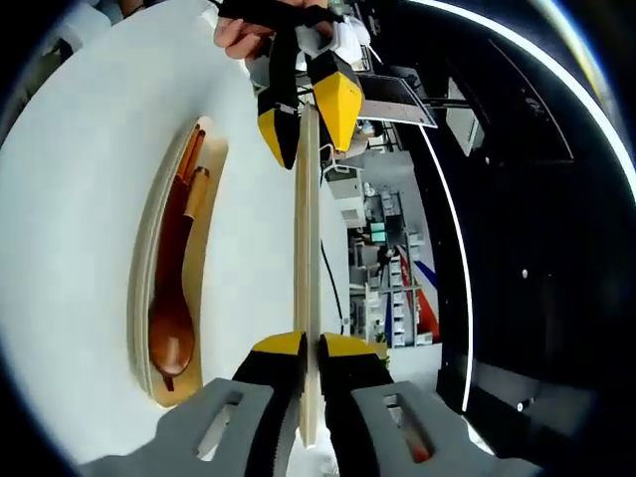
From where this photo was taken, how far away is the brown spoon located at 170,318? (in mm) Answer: 112 millimeters.
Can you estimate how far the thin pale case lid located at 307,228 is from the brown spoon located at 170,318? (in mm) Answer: 114 millimeters.
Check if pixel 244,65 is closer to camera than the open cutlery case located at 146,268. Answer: No.
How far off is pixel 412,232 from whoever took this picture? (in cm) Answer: 485.5 centimeters.
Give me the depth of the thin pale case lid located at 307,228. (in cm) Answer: 11.3 centimeters.
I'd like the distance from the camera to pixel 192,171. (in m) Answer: 0.160 meters.
